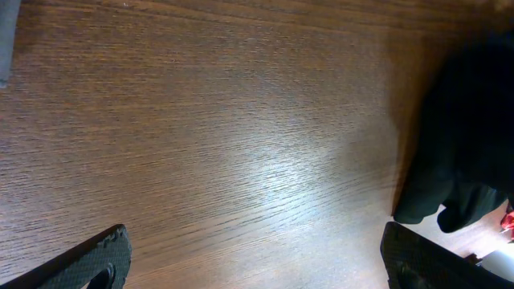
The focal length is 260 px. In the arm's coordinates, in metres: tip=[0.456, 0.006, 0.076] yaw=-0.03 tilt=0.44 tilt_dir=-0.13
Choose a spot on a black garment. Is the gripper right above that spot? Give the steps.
Black garment: at (461, 171)
Going straight down, the gripper lands at: (198, 139)
Error right in the picture ≈ 0.251 m
Error up in the picture ≈ -0.070 m
Picture right, in the arm's axes = (cos(yaw), sin(yaw)) = (cos(-0.03), sin(-0.03)) = (1.000, -0.030)
Picture up, in the arm's axes = (-sin(yaw), cos(yaw)) = (0.030, 1.000)
Move = error right × picture right + error up × picture up = 0.251 × (1.000, -0.030) + (-0.070) × (0.030, 1.000) = (0.249, -0.078) m
Goal = tip + move = (0.456, 0.006) + (0.249, -0.078) = (0.705, -0.072) m
Length of the move = √(0.249² + (-0.078)²) = 0.261 m
Lined up (within 0.02 m)? 0.261 ≥ 0.02, so no
